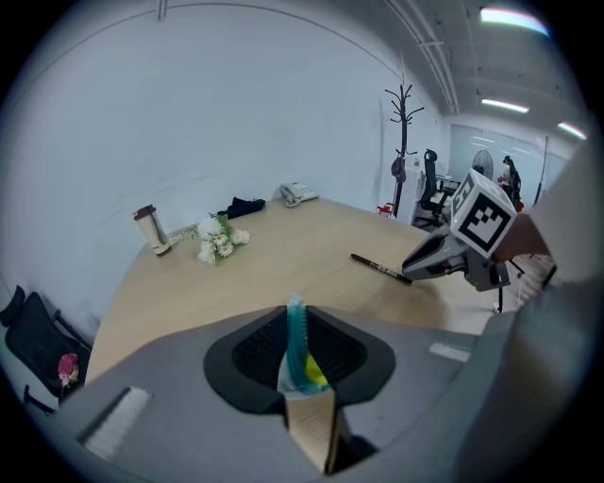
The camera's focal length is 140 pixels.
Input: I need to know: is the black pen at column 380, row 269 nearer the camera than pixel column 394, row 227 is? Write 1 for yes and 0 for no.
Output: 1
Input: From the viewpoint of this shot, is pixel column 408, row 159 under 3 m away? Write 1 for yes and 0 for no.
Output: 1
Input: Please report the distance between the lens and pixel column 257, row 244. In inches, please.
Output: Approx. 16.6 in
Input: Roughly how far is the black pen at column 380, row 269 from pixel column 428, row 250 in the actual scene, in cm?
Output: Approx. 10.4 cm
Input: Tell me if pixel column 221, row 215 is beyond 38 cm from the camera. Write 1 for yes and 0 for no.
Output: 1
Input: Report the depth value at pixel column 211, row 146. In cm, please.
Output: Approx. 55.8 cm
